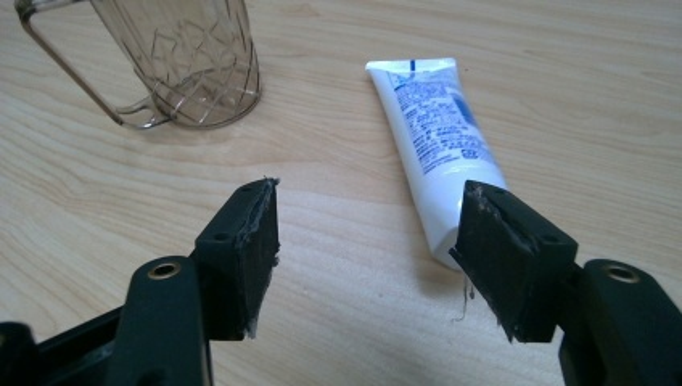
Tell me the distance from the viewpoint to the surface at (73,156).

0.217 meters.

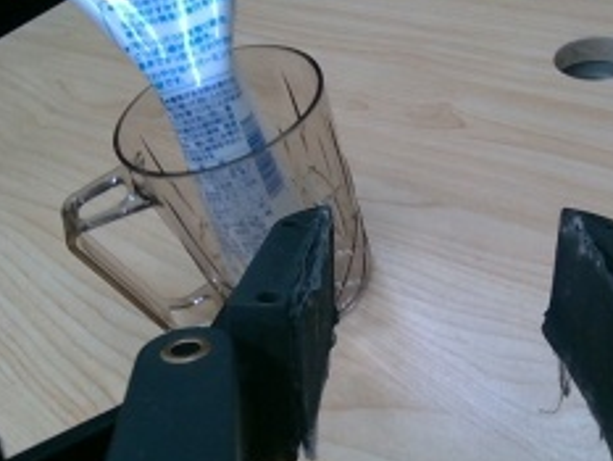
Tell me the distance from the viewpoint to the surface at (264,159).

0.186 meters.

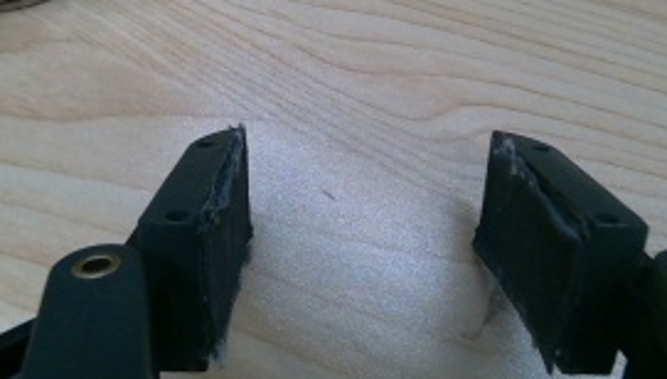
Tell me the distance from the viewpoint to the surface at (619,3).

0.141 meters.

